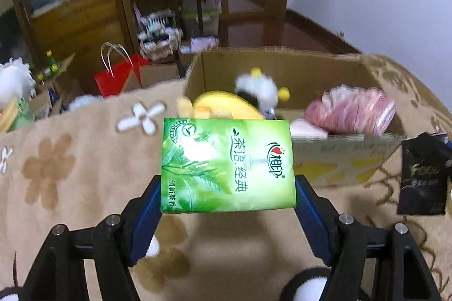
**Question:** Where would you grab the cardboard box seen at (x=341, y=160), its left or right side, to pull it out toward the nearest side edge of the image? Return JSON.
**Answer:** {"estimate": "right"}

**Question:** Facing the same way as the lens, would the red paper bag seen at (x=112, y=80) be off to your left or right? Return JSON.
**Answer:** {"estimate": "left"}

